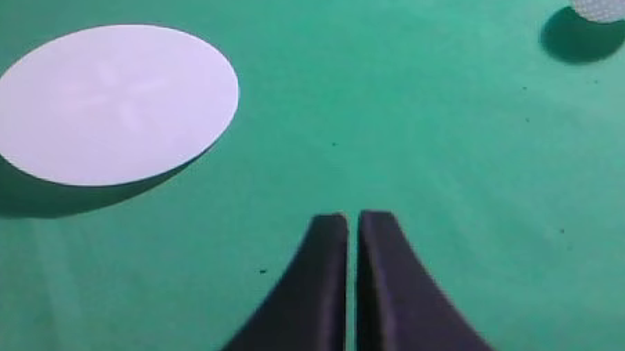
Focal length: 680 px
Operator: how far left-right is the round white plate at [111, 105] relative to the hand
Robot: 117 mm left.
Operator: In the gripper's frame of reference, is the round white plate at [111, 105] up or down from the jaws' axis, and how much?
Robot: 56 mm down.
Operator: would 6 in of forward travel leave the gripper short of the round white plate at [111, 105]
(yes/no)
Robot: Yes.
